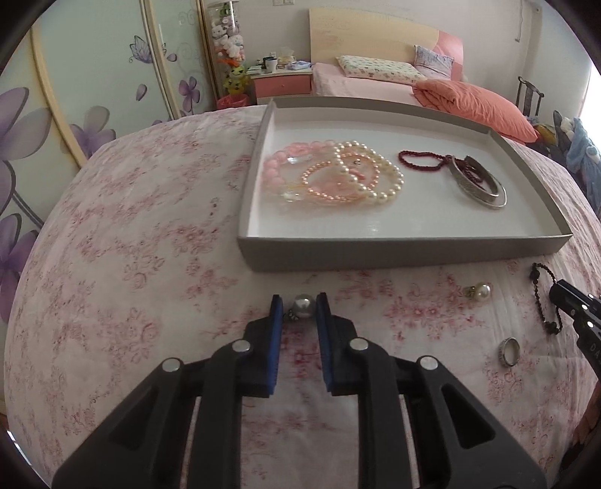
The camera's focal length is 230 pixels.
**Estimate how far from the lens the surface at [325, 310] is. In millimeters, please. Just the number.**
101

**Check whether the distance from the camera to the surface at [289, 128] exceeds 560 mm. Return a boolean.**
False

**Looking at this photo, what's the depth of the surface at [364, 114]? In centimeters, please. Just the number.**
24.1

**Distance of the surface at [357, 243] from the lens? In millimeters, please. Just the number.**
113

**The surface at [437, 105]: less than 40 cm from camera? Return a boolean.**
False

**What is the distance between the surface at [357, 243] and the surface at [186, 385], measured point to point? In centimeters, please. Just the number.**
9.7

